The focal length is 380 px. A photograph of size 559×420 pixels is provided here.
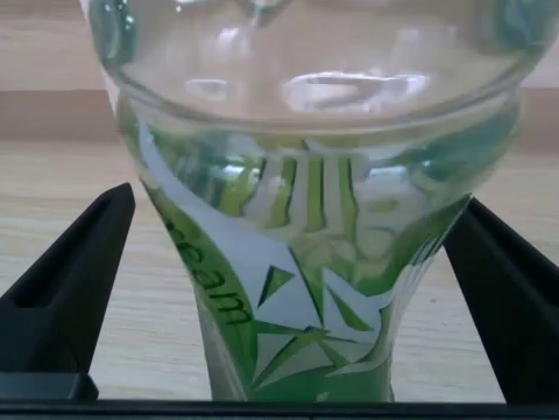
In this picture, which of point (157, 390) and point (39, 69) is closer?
point (157, 390)

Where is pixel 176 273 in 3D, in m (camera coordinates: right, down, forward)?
(-0.066, 0.041, 0.245)

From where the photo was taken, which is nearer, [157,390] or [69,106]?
[157,390]

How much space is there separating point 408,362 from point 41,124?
44.9 cm

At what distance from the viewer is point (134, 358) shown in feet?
0.66

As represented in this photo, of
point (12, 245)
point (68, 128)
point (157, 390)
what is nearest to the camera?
point (157, 390)

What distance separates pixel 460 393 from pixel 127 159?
0.32 meters

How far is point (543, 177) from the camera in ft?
0.98

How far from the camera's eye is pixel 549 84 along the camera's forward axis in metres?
0.41

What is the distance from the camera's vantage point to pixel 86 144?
1.270ft

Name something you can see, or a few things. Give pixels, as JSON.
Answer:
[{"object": "green label", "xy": [305, 280]}]

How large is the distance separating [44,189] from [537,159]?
0.41 m

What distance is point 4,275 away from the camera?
0.825 feet

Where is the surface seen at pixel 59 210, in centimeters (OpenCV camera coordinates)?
(-17.8, 0.1, 30.3)

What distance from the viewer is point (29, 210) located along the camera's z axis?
1.004 ft

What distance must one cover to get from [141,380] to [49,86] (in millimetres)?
450

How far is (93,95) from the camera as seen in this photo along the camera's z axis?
47.5cm

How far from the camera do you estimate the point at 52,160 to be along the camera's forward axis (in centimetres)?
36.6
